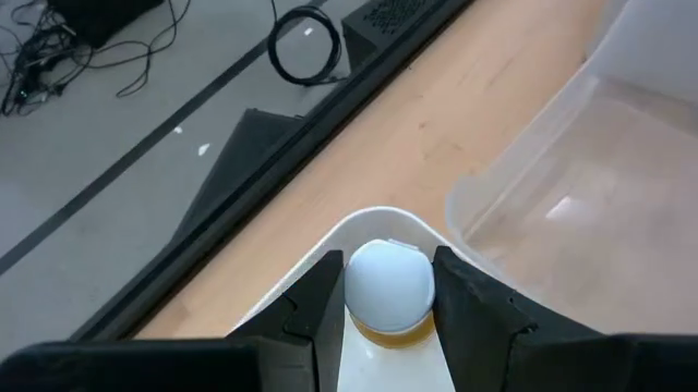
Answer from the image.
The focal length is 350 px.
Tell me the distance between the pale-capped bottle at (x=388, y=289) and pixel (x=317, y=68). Measure in cm. -> 133.6
Say the depth of the pale-capped bottle at (x=388, y=289). Measure in cm. -> 10.2
Taking pixel (x=594, y=258) as the reference, how far behind it is pixel (x=537, y=105) in depth? Measure in cm. -> 5.1
What is the depth value of pixel (x=177, y=58)? Measure in cm. -> 156.8
How far into the scene is pixel (x=65, y=271), counting from the camera? Measure in cm. -> 116.5
Tell which is farther away: pixel (x=153, y=292) or pixel (x=104, y=262). -> pixel (x=104, y=262)
